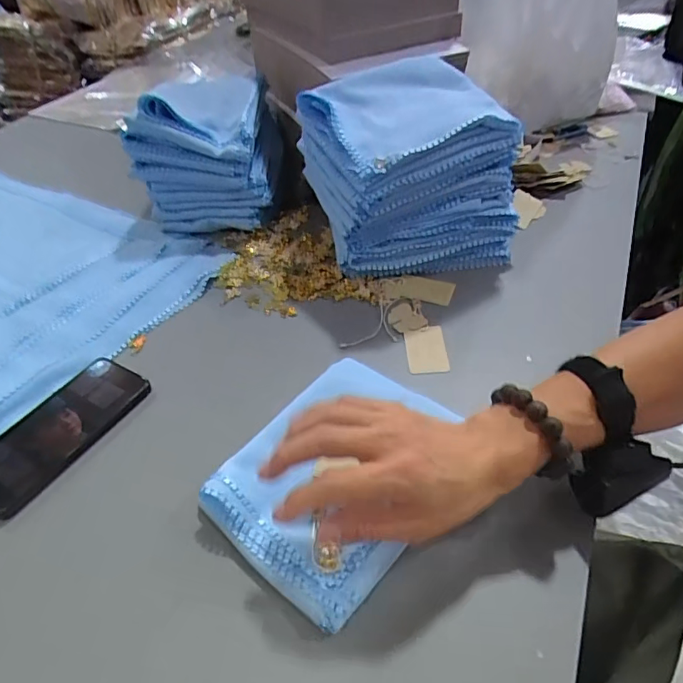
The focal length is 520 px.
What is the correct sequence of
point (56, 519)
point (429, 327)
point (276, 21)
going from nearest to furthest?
point (56, 519) < point (429, 327) < point (276, 21)

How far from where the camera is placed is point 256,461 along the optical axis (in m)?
0.412

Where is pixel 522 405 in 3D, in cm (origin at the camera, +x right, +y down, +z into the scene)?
(12.8, 4.5, 36.9)

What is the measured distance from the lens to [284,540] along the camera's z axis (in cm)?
37.4

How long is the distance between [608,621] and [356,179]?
1.446 ft

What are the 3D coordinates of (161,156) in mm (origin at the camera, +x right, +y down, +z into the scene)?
(-220, -227, 639)

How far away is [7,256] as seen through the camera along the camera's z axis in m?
0.677

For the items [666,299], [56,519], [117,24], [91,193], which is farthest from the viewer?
[117,24]

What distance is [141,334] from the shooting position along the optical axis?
22.69 inches

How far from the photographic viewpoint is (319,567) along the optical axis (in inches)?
14.25

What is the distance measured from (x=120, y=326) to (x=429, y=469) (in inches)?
16.04

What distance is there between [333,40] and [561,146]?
0.417 m

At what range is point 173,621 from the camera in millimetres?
387

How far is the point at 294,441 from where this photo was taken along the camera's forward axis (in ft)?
1.111

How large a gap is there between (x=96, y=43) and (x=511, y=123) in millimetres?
1267

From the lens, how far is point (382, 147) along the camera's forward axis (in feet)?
1.662

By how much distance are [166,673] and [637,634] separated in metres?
0.359

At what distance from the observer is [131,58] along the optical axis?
1.342 m

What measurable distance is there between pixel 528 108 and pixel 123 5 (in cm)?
112.0

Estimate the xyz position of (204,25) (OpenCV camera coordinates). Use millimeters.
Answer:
(-382, -884, 1462)

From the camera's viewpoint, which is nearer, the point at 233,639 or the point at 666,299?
the point at 233,639

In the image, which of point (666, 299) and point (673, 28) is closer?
point (673, 28)

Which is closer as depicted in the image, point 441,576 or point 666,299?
point 441,576
